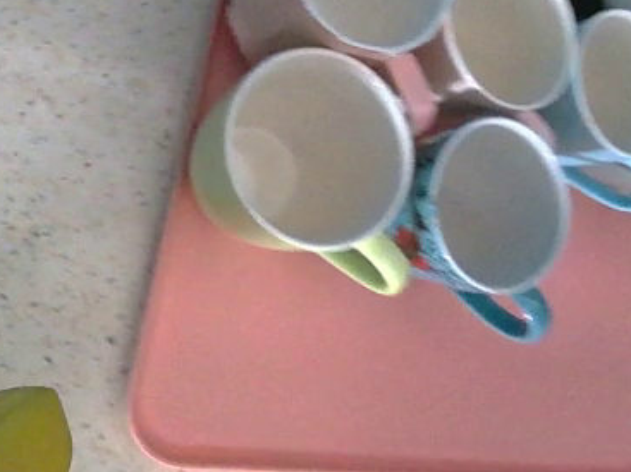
Is pulling the blue mug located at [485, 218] to the left in the photo a way to move it away from the handle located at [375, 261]?
1. no 2. yes
Answer: 1
If the handle started tipping sideways toward the blue mug, which side of the handle, right or left as the camera sees it, would need a brace?
1. left 2. right
Answer: 2
